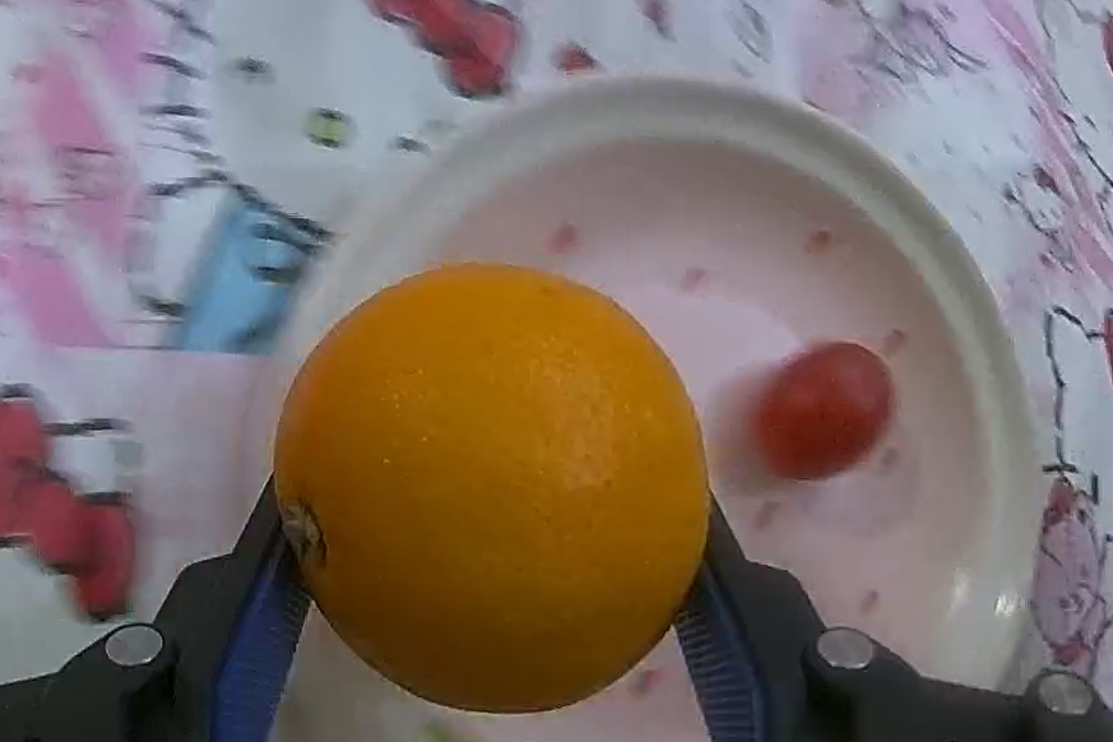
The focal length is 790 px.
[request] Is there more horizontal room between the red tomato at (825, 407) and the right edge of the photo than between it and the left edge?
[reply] No.
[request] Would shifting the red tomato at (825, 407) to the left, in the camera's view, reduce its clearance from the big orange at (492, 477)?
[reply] Yes.
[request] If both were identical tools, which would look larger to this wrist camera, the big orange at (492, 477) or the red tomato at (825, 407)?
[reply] The big orange.
